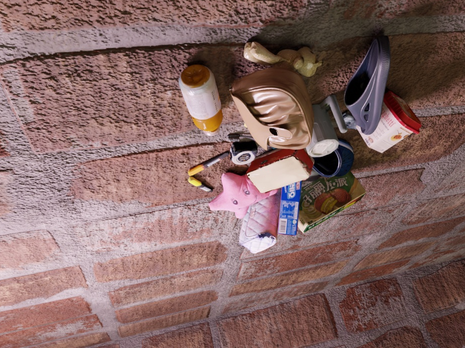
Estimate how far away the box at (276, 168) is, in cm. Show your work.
Endpoints: (248, 178), (311, 157)
Real span: about 17.3 cm
Apparent span = sqrt((311 - 248)^2 + (178 - 157)^2) = 66 px
Focal length: about 460 px
Distance = focal length * real span / apparent span = 460 * 17.3 / 66 = 120.6 cm
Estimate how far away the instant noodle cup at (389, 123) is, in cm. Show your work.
Endpoints: (405, 101), (368, 147)
Real span: about 14.8 cm
Apparent span = sqrt((405 - 368)^2 + (147 - 101)^2) = 59 px
Distance = focal length * real span / apparent span = 460 * 14.8 / 59 = 115.4 cm
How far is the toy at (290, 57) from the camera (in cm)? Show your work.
Endpoints: (244, 44), (321, 65)
Real span: about 15.3 cm
Apparent span = sqrt((321 - 244)^2 + (65 - 44)^2) = 80 px
Distance = focal length * real span / apparent span = 460 * 15.3 / 80 = 88.0 cm
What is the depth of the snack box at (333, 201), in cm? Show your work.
Endpoints: (297, 226), (364, 188)
Real span: about 23.5 cm
Apparent span = sqrt((364 - 297)^2 + (226 - 188)^2) = 77 px
Distance = focal length * real span / apparent span = 460 * 23.5 / 77 = 140.4 cm
